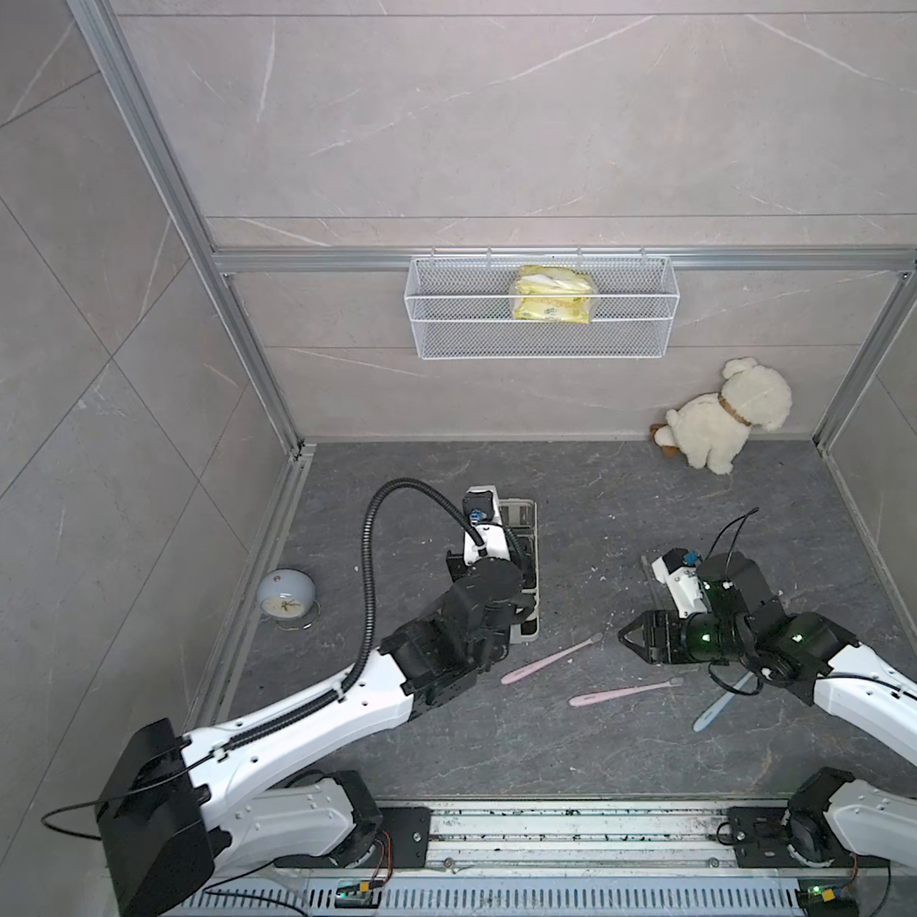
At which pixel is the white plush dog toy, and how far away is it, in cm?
(705, 429), 111.9 cm
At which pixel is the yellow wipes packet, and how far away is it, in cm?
(544, 293), 89.0 cm
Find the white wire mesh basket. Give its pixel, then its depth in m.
(510, 309), 0.896 m
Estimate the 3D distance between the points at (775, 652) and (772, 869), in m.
0.37
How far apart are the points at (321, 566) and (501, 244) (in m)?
0.66
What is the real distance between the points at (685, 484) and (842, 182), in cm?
57.5
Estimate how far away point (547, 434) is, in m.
1.27
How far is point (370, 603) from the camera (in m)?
0.52
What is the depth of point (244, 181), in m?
0.85
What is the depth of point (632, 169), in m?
0.84
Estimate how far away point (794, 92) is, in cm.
76.7
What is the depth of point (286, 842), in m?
0.56
